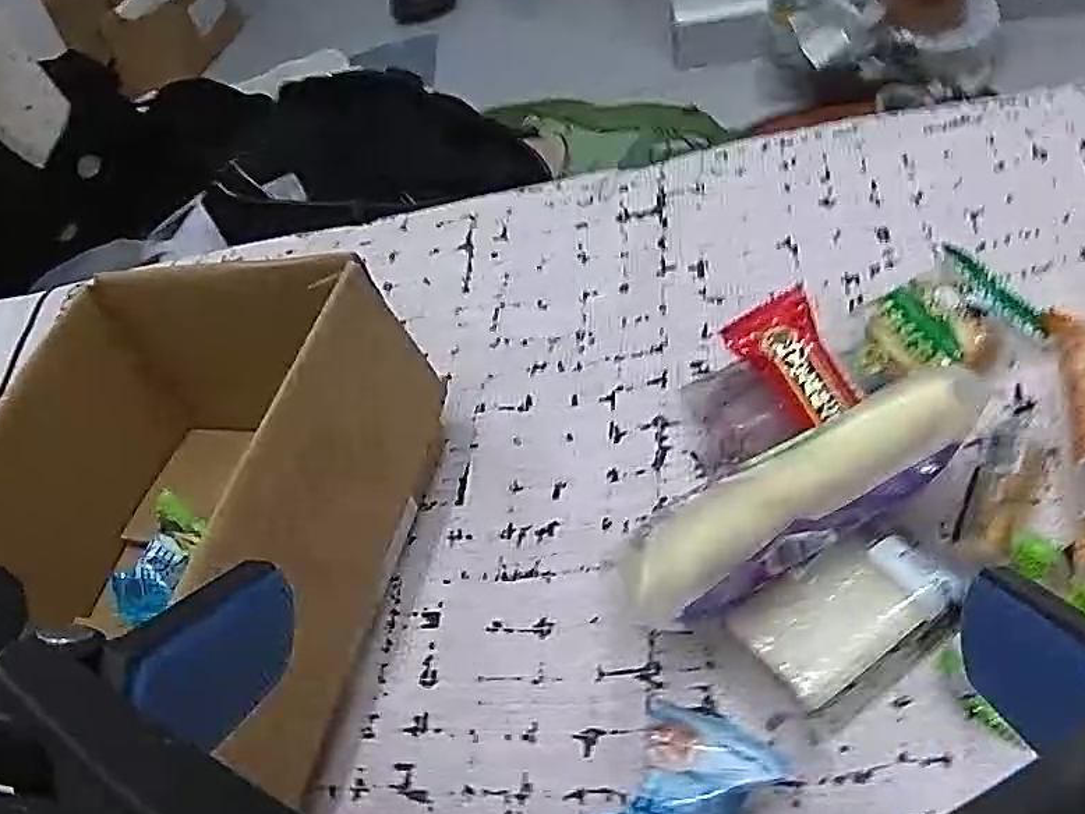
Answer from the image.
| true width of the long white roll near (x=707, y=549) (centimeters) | 3.2 |
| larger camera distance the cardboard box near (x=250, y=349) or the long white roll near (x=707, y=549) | cardboard box |
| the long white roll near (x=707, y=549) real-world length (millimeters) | 127 |
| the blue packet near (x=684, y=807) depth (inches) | 10.5 |
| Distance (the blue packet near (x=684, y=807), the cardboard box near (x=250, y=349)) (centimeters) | 26.7 |
